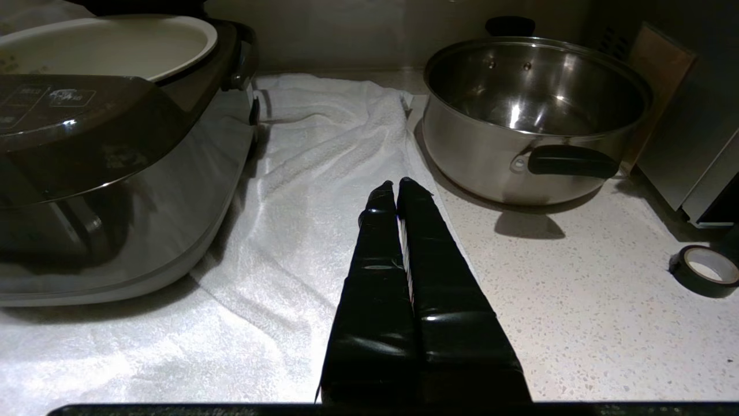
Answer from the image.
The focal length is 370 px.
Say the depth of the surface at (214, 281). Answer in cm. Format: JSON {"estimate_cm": 35.3}
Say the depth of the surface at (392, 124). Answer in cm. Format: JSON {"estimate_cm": 52.4}
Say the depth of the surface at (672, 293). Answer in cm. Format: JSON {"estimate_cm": 34.6}
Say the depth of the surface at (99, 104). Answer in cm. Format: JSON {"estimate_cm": 22.3}
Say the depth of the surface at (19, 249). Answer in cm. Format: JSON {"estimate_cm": 24.7}
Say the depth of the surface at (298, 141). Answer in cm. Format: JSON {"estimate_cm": 50.4}
